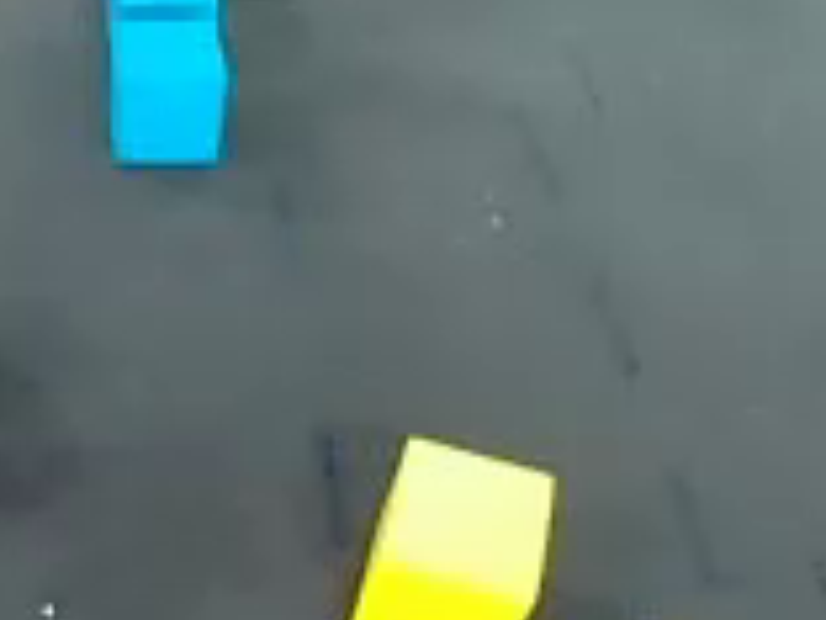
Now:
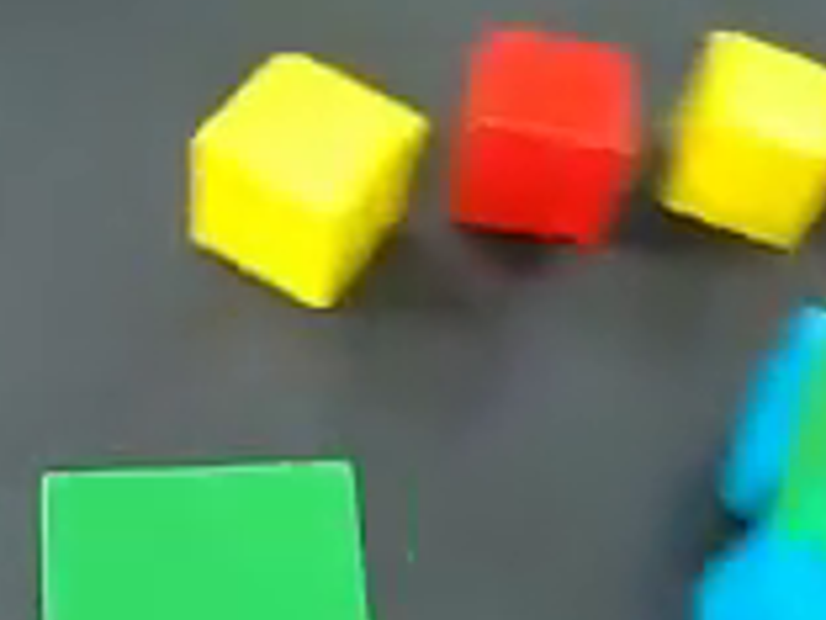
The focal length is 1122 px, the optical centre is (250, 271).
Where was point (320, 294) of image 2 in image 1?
out of view
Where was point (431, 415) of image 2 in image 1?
out of view
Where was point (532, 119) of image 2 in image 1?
out of view
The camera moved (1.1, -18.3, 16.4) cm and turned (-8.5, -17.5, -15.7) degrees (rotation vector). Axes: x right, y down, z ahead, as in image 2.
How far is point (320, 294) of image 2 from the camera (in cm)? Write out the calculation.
Match in image 1: out of view, so can't triangulate
Estimated depth ≈ 20.9 cm
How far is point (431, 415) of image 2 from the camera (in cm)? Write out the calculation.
Match in image 1: out of view, so can't triangulate
Estimated depth ≈ 20.1 cm
